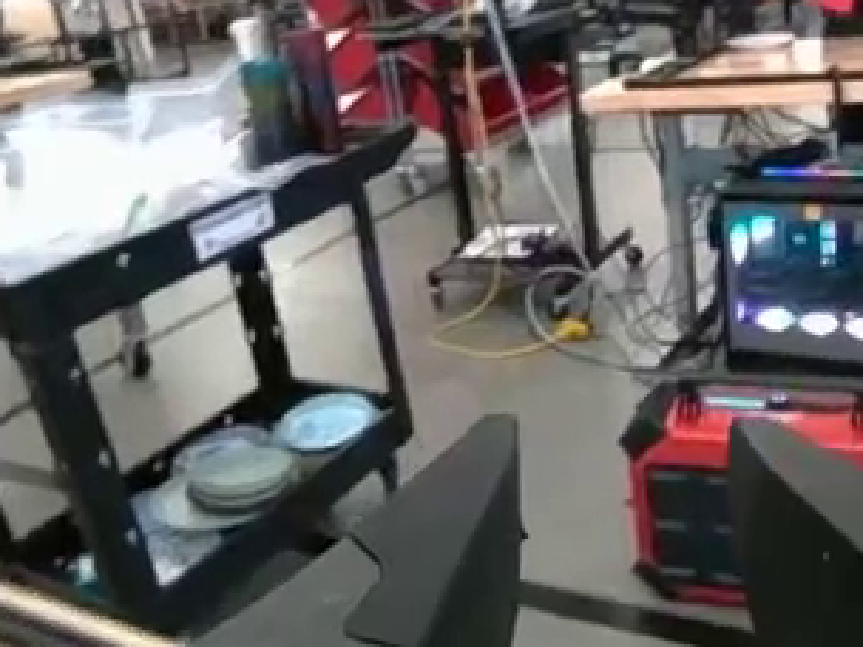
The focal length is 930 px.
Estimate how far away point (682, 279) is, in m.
2.933
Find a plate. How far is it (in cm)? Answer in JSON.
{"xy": [319, 427], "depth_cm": 207.4}
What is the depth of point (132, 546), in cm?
157.0
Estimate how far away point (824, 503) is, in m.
0.081
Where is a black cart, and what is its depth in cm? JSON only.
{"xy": [29, 310], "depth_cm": 137.6}
